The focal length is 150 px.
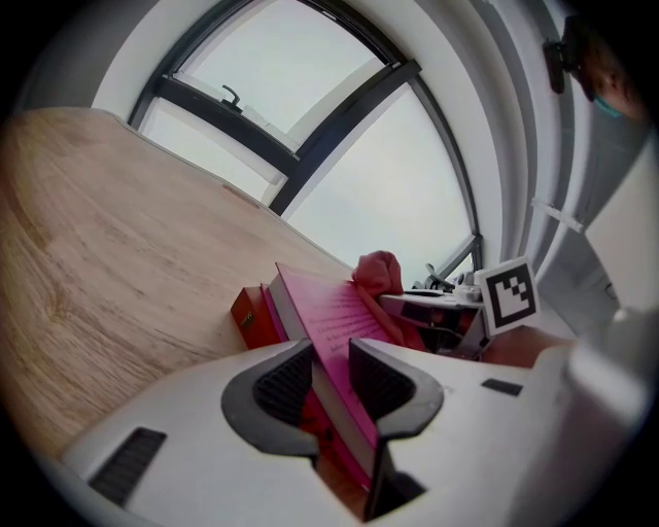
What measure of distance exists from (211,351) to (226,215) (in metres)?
0.25

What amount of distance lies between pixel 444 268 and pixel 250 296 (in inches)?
73.89

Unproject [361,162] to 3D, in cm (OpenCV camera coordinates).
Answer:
(18.2, -56.2, 76.9)

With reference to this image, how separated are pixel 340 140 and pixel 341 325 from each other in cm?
77.2

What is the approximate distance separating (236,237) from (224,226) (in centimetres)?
2.9

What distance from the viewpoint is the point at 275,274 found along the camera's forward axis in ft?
0.78

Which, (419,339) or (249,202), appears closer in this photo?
(419,339)

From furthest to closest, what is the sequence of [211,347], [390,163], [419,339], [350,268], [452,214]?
[452,214] → [390,163] → [350,268] → [419,339] → [211,347]

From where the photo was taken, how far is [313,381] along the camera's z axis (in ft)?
0.34

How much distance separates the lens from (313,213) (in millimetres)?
877

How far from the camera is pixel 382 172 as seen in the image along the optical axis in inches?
32.39

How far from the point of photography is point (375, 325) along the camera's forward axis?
6.94 inches

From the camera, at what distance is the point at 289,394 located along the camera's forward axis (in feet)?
0.23

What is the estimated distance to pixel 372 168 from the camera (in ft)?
2.62

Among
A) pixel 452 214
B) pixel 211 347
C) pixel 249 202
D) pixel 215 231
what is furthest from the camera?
pixel 452 214

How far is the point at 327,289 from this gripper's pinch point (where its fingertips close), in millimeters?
60

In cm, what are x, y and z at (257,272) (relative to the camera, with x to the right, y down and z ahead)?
(-10.1, 1.3, 20.9)

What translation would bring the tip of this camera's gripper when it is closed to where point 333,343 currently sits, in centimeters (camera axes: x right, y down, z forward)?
(-0.5, 1.0, 0.5)

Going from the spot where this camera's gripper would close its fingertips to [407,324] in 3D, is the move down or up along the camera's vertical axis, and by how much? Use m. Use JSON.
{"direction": "down", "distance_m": 0.027}

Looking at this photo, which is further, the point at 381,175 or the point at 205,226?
the point at 381,175

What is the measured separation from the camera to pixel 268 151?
596mm

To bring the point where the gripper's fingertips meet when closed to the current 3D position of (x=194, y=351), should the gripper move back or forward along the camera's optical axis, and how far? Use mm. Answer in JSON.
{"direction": "back", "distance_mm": 27}

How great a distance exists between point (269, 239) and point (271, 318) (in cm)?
22.9

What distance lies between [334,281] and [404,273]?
1349mm

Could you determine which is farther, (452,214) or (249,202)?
(452,214)

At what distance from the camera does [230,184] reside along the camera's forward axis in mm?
385

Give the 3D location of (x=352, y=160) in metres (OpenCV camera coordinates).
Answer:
(0.128, -0.561, 0.753)
